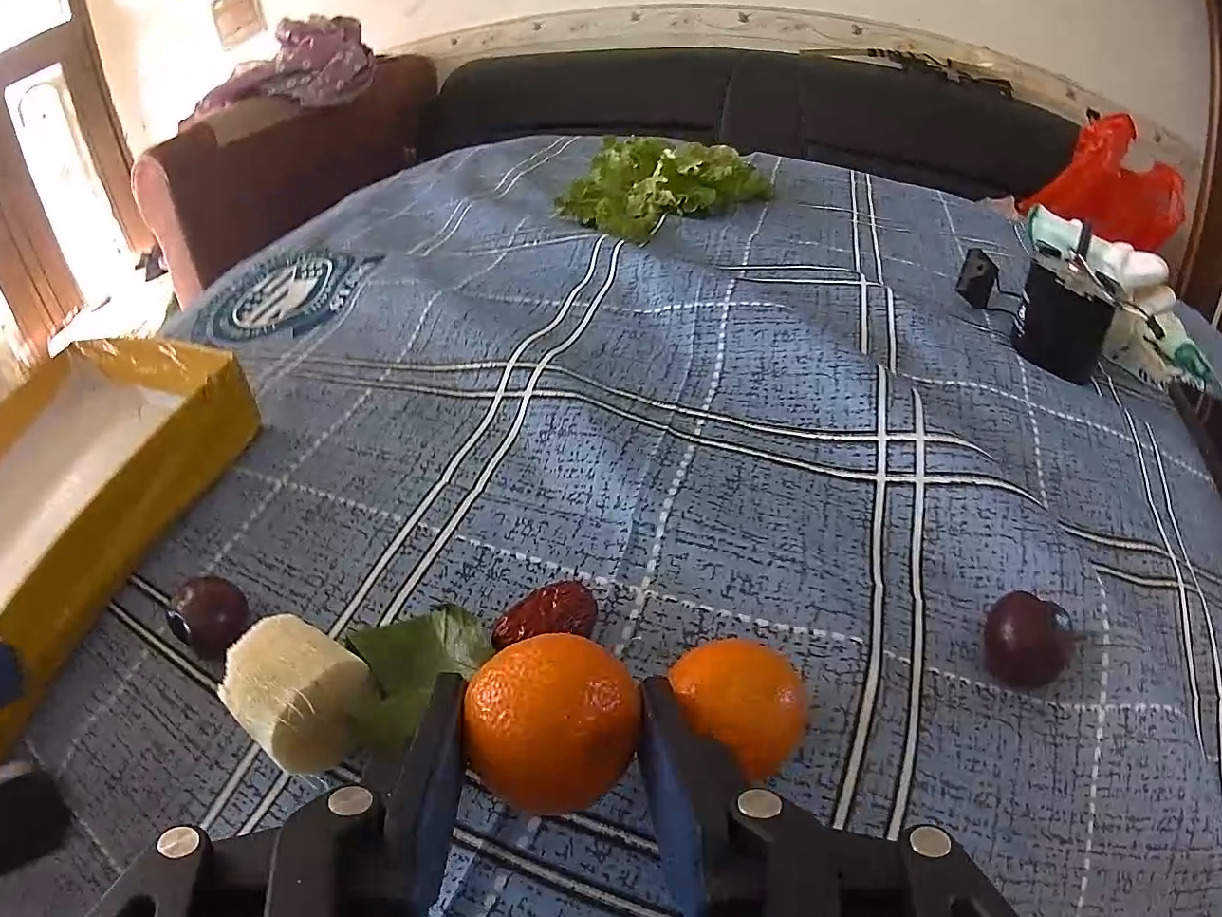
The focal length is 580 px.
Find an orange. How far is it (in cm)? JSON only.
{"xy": [553, 708], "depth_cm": 10.2}
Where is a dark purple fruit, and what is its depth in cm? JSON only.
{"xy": [211, 614], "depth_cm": 16.2}
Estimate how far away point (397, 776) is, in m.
0.084
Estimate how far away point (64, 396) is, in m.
0.302
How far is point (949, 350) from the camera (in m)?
0.214
